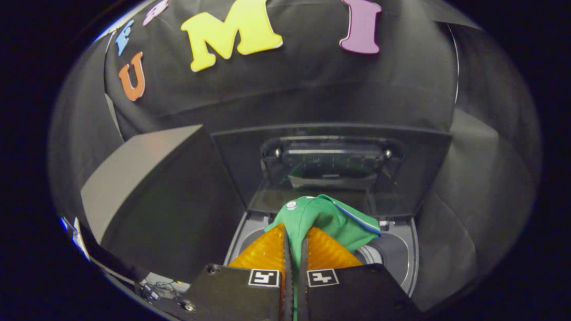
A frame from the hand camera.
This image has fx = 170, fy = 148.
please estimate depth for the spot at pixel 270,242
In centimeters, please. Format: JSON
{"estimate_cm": 10.9}
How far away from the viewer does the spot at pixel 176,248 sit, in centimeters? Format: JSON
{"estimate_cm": 20.1}
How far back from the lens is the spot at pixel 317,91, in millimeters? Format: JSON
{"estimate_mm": 538}
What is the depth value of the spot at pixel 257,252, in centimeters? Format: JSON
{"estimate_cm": 9.3}
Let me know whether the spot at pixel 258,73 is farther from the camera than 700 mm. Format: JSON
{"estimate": false}
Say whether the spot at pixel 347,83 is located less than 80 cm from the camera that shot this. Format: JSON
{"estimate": true}
